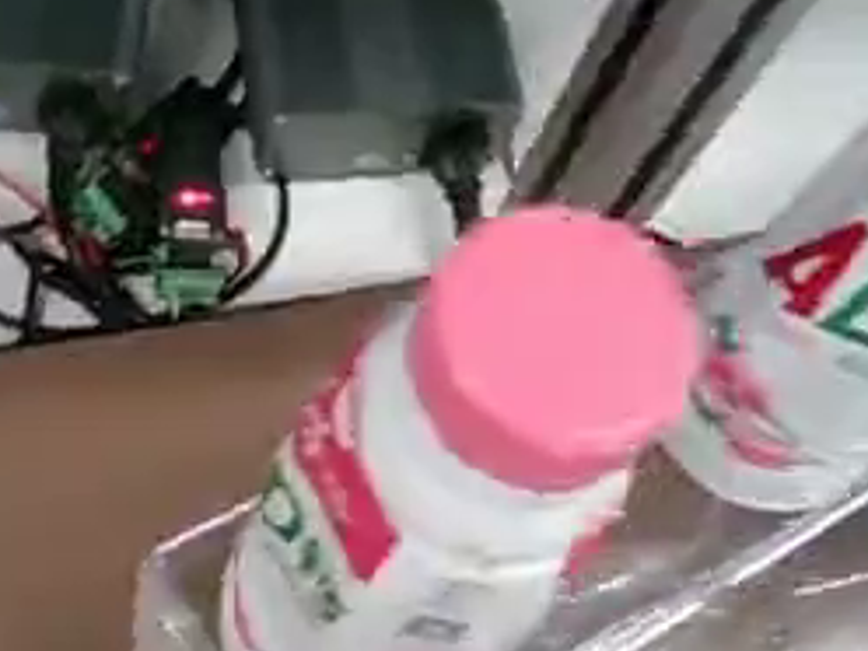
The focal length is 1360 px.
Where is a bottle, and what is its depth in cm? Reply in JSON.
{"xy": [456, 460], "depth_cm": 20.2}
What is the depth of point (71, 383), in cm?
59.3
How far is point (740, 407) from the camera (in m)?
0.354
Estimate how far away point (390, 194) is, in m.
0.655
